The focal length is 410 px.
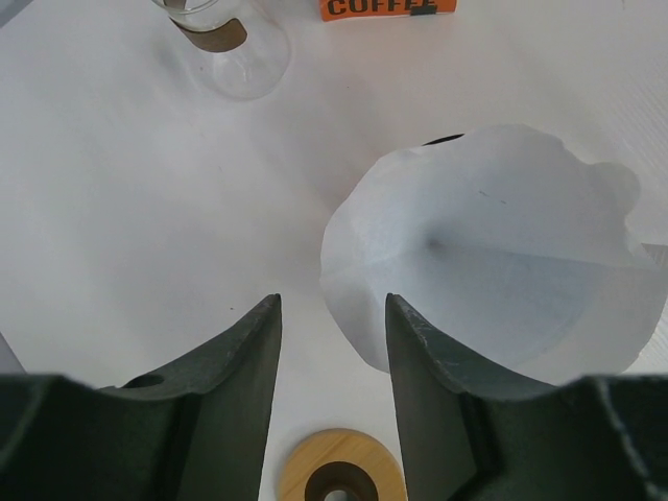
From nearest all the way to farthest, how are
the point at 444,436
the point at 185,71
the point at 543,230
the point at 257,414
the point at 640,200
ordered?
the point at 444,436, the point at 257,414, the point at 543,230, the point at 640,200, the point at 185,71

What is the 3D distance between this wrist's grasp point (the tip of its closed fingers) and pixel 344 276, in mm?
13

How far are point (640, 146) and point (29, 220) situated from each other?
60.1cm

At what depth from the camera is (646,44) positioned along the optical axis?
0.361 metres

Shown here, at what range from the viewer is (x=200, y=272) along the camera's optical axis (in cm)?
40.3

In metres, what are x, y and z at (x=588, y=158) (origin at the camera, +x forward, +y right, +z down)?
(0.365, 0.226, -0.086)

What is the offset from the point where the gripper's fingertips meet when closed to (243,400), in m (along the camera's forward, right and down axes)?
(-0.061, -0.019, 0.014)

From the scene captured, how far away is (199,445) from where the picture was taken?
61mm

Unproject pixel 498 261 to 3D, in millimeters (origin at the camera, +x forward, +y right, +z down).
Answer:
(175, 69, 3)

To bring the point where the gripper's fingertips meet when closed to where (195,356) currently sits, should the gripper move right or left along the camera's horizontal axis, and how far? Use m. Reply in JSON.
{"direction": "left", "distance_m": 0.030}

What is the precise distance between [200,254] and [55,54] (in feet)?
0.876

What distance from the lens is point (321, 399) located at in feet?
1.267

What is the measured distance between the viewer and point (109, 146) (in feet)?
1.369

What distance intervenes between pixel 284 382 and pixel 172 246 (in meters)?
0.174

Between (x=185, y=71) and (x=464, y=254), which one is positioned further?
(x=185, y=71)

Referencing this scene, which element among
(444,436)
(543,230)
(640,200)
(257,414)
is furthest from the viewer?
(640,200)

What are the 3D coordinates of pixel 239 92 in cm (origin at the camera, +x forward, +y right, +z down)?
(40.2, -9.7, -16.0)

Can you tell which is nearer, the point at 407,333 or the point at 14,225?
the point at 407,333

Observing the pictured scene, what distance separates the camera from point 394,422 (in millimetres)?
378

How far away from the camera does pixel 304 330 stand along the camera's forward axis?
0.390 m

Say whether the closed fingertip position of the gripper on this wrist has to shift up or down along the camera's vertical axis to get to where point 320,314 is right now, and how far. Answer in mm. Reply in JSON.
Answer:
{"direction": "down", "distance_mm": 40}

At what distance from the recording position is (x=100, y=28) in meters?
0.422

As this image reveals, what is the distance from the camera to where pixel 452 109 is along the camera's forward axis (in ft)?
1.245

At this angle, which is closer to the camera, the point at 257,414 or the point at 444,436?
the point at 444,436

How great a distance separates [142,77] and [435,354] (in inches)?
17.45

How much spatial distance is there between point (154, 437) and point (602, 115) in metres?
0.434

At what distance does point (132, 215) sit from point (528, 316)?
1.263 feet
